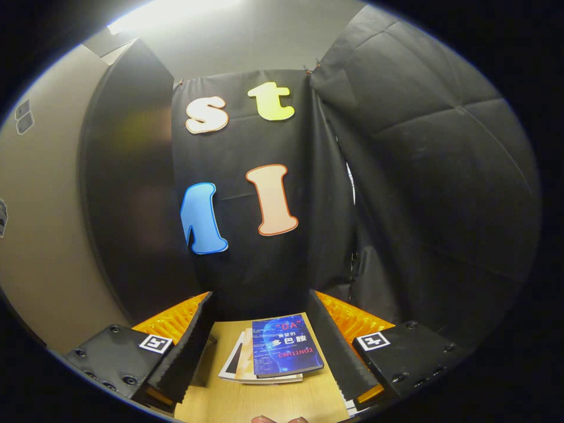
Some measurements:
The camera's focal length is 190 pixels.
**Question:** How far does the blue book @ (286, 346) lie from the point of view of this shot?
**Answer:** Somewhere near 37.9 cm.

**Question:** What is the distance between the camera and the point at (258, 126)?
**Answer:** I'd say 74.4 cm.

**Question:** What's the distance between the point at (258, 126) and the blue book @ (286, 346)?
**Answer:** I'd say 91.0 cm.

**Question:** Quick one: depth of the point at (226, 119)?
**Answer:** Maybe 71.1 cm.

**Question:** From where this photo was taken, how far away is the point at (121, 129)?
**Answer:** It's roughly 21.7 cm from the lens.

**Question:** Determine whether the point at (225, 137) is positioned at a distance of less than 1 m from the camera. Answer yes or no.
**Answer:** Yes

